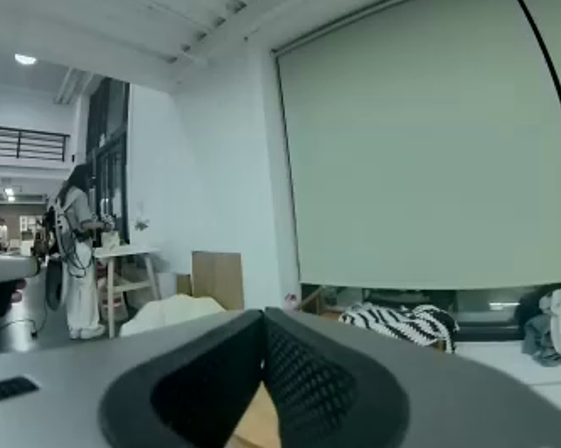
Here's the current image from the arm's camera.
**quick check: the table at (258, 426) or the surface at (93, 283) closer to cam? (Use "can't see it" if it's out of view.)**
table at (258, 426)

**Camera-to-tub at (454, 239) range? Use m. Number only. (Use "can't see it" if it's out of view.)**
can't see it

